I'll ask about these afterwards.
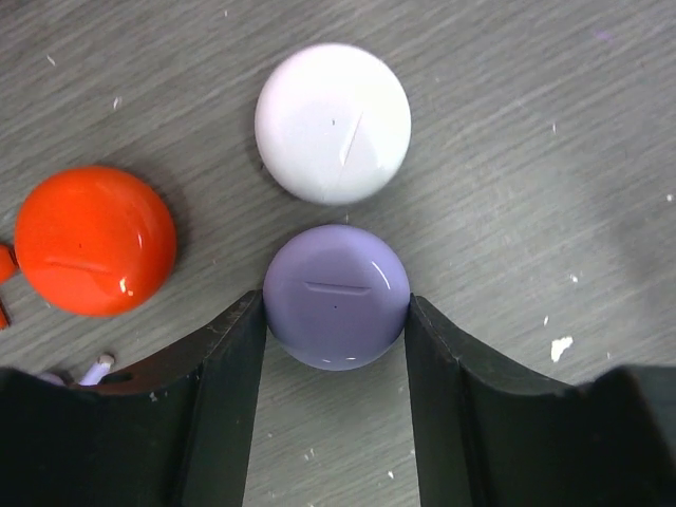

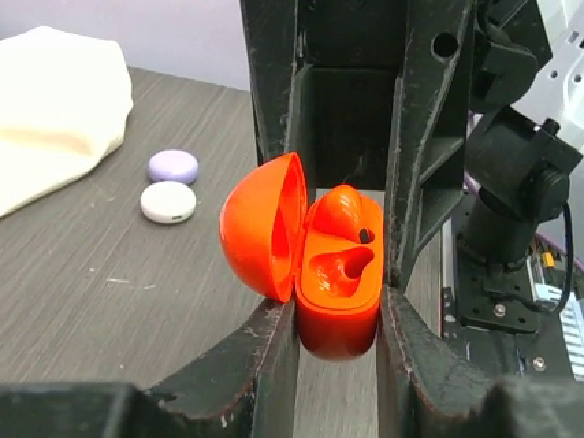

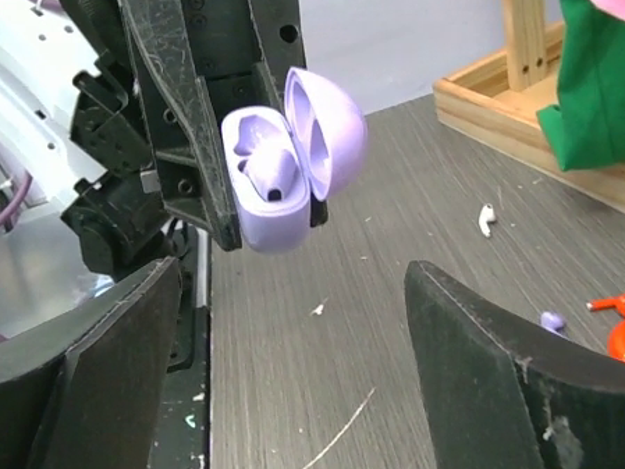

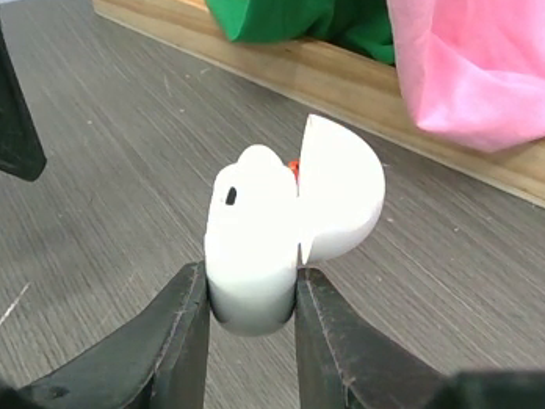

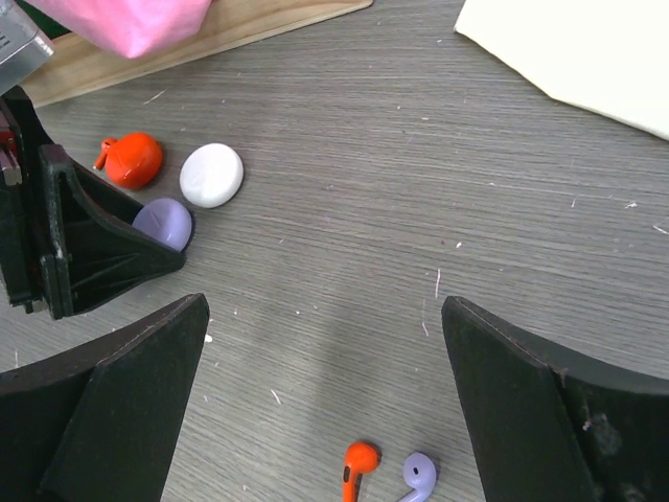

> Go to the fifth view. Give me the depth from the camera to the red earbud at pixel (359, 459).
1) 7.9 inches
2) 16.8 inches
1
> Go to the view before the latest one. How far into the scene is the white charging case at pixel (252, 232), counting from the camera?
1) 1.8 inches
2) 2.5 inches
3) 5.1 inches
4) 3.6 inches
3
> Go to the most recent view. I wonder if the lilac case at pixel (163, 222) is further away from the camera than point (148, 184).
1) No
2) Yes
1
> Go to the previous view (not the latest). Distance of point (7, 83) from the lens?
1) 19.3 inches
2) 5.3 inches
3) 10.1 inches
3
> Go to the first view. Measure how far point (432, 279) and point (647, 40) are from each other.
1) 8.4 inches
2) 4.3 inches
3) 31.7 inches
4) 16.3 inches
2
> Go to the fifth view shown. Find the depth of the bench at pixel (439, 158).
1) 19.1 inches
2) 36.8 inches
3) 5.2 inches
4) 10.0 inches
4
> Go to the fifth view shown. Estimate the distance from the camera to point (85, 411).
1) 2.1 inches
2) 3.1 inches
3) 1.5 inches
2
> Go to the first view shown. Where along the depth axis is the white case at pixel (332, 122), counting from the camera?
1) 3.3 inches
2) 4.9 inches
2
